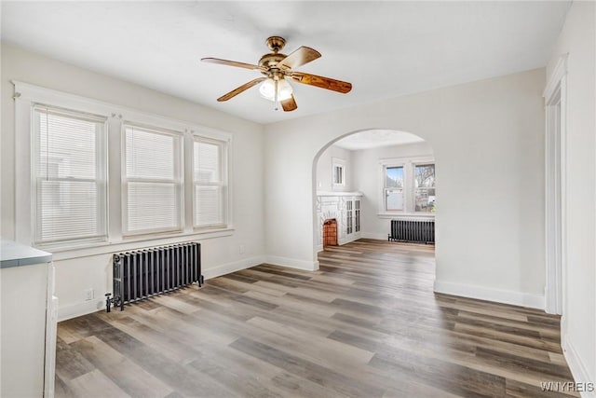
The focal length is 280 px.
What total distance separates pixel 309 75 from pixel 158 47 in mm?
1458

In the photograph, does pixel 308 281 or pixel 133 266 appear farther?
pixel 308 281

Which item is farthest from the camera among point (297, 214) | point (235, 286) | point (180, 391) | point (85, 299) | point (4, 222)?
point (297, 214)

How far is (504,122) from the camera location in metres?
3.33

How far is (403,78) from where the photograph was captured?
3402 mm

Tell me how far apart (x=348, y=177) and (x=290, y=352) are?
6887mm

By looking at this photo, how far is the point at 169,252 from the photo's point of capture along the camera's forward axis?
377 cm

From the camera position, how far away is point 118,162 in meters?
3.38

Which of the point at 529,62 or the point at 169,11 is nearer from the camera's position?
the point at 169,11

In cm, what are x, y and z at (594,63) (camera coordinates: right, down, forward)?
(174, -79, 165)

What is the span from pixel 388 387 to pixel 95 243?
128 inches

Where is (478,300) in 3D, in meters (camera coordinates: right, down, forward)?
(2.19, 1.23, 3.42)

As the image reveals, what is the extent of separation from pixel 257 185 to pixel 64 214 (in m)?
3.00

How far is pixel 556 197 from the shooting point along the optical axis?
2977 millimetres

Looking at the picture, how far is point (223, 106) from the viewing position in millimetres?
4422

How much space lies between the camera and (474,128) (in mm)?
3506

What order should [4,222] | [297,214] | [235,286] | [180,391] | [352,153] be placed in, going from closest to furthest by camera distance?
[180,391] → [4,222] → [235,286] → [297,214] → [352,153]

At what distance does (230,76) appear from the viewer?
3295mm

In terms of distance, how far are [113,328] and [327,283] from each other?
2.64 meters

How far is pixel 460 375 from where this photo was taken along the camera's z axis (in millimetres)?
1988

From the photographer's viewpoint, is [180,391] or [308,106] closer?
[180,391]

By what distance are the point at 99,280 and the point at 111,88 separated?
224 cm

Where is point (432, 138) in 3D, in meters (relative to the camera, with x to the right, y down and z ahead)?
(1.81, -0.81, 3.79)
